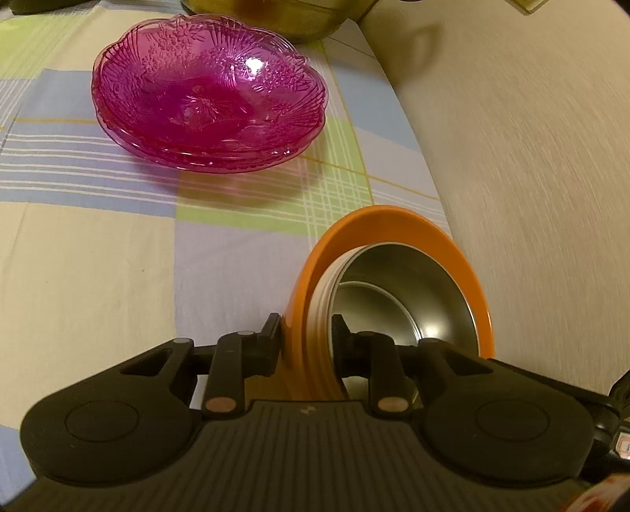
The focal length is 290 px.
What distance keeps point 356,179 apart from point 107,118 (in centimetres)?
21.8

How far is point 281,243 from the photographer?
20.9 cm

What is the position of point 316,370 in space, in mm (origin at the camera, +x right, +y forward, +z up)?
(3, 110, -48)

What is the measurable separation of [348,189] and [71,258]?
227mm

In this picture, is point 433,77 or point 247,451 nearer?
point 247,451

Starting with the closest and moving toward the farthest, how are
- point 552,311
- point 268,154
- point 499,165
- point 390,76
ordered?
point 268,154 → point 552,311 → point 499,165 → point 390,76

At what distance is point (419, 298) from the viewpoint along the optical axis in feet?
0.608

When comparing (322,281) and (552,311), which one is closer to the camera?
(322,281)

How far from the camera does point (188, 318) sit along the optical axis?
0.160m

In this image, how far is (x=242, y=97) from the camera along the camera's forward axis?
0.226 meters

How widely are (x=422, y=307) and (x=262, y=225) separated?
0.125 meters

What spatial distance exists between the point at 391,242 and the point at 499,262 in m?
0.193

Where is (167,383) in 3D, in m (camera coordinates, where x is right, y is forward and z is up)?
(-0.036, 0.065, -0.035)

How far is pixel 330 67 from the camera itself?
0.342 metres

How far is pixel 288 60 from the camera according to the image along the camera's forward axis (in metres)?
0.224

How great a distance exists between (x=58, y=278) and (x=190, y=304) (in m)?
0.088

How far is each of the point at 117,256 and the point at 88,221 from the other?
3.3cm

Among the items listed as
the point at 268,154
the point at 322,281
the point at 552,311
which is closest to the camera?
the point at 322,281

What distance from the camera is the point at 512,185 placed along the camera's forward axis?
0.257 meters

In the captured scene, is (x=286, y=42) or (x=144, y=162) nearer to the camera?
(x=144, y=162)

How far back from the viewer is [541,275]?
0.225 m

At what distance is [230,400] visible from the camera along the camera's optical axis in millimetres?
62

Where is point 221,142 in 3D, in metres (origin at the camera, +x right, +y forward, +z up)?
(-0.061, 0.194, 0.076)
